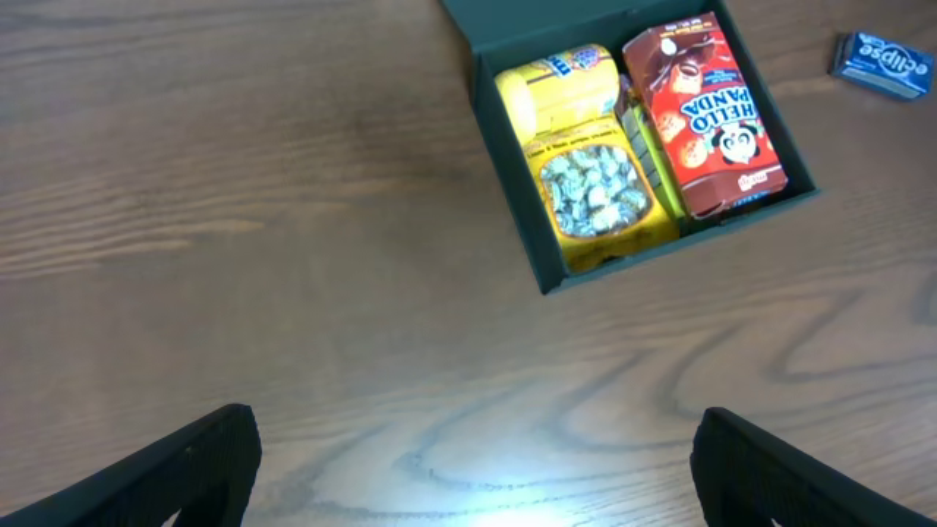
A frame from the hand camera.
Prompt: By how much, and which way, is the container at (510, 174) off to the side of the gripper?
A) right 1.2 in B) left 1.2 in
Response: A) right 1.2 in

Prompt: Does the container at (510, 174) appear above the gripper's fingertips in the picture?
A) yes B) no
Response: A) yes

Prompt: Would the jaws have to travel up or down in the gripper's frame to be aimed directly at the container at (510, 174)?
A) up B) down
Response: B) down

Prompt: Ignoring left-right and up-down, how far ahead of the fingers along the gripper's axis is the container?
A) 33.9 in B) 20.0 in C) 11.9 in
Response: C) 11.9 in

